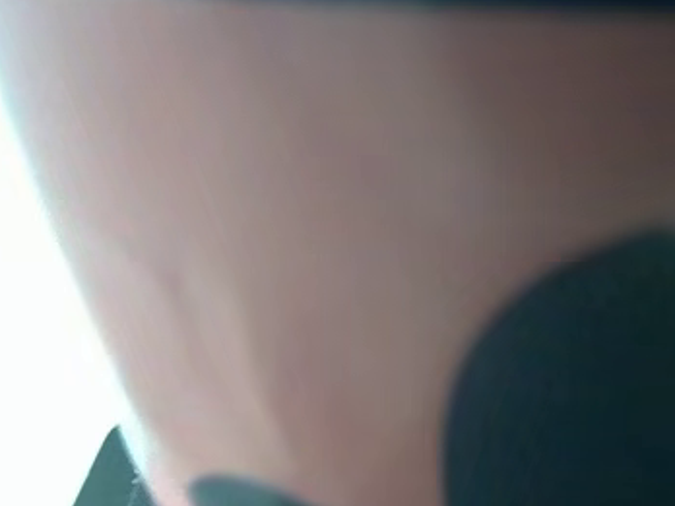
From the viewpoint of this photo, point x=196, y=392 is 3 in away.
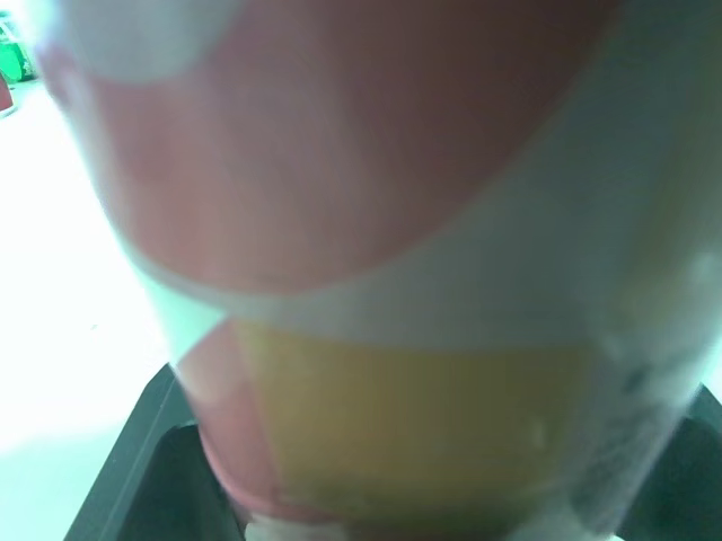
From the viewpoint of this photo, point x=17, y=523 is 4 in away.
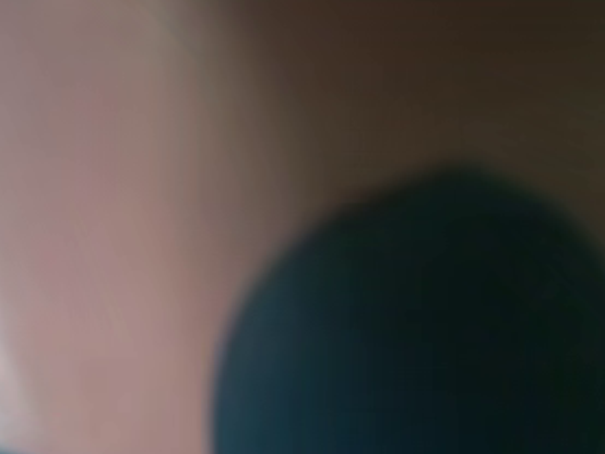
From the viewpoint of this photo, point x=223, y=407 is 2 in away.
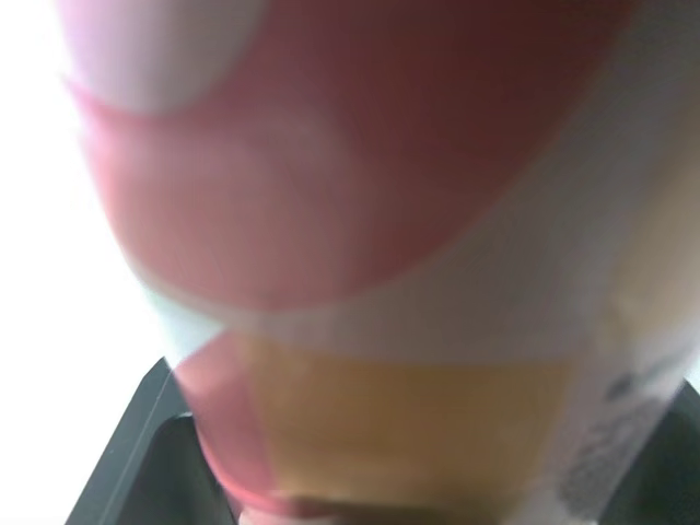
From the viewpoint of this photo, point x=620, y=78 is 2 in away.
